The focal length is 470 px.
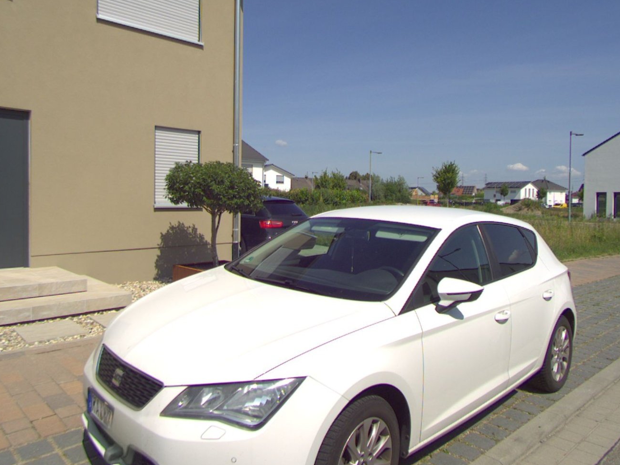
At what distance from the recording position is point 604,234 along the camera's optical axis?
59.1 feet

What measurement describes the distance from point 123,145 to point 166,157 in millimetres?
815

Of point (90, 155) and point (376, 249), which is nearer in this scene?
point (376, 249)

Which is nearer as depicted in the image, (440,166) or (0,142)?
(0,142)

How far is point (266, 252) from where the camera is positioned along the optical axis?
11.9 feet

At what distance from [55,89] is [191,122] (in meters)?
2.35

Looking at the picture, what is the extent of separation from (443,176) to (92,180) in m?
45.5

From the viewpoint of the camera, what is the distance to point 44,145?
21.5 ft

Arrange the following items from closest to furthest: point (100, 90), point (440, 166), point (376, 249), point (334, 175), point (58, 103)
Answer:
point (376, 249) < point (58, 103) < point (100, 90) < point (440, 166) < point (334, 175)

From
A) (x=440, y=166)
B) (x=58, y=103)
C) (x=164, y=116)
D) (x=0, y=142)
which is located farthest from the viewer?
(x=440, y=166)

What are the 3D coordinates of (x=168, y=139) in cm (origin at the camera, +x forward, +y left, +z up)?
(808, 248, 157)

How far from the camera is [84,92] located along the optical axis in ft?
22.8

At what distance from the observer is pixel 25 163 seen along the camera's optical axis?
256 inches

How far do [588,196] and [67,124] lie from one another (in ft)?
161

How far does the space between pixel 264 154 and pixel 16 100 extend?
157 feet

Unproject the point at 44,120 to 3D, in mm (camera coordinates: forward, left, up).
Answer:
(6543, 3854, 1559)

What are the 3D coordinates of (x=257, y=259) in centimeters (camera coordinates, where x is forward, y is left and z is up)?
(367, 41, -20)

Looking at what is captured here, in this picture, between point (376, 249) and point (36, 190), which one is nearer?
point (376, 249)

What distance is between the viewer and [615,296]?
849 cm

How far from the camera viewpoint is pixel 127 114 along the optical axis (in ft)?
24.4

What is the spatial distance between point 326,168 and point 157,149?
57.5m

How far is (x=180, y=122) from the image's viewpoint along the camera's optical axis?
818 cm

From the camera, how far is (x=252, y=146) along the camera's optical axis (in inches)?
2186
